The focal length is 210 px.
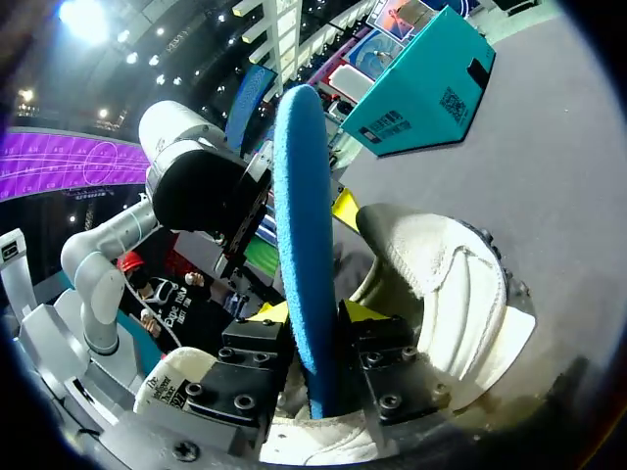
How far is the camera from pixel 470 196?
17.7 cm

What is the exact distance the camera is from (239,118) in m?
6.238

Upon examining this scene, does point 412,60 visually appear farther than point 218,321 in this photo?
No

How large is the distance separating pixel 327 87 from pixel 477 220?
8.005m

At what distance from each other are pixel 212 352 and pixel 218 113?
716.2 cm

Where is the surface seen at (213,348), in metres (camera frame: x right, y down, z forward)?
(-0.649, 0.762, 1.000)

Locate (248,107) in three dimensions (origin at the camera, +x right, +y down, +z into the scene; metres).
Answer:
(-2.409, -4.084, 6.075)

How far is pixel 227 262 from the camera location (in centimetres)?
17.6

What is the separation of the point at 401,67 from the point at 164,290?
59.93 inches

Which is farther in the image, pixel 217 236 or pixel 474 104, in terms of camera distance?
pixel 474 104

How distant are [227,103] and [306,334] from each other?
7588 mm

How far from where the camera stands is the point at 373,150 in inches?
21.21

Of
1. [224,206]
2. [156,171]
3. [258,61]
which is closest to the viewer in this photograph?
[156,171]

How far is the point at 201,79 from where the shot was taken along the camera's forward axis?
14.635ft

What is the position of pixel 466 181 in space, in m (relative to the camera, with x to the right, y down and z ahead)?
(0.172, -0.050, 0.191)

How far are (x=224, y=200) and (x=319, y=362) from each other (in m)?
0.148

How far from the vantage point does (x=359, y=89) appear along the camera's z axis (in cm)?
612.1

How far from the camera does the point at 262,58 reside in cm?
517.1

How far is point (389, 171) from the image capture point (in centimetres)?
43.1

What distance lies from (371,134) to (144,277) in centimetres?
157.0

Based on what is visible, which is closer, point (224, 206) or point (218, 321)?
point (224, 206)

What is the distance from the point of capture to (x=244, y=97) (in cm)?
579.5

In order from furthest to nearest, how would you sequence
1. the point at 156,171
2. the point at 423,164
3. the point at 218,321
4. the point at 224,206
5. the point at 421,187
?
the point at 218,321 > the point at 423,164 > the point at 421,187 > the point at 224,206 > the point at 156,171
